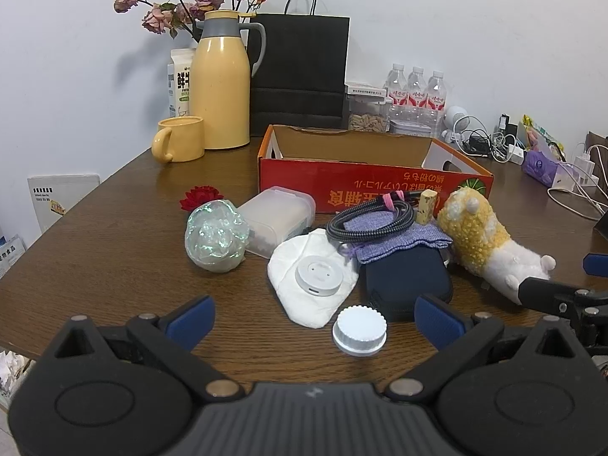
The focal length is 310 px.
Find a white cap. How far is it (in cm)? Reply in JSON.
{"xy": [359, 329], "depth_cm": 21.6}
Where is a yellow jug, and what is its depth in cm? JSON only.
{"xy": [221, 74], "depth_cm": 57.9}
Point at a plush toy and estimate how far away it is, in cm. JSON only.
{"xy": [485, 249], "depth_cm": 26.5}
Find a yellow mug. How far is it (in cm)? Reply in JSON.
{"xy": [179, 139], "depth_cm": 54.8}
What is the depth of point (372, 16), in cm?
74.8
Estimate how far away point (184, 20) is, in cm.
61.3
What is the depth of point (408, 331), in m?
0.23
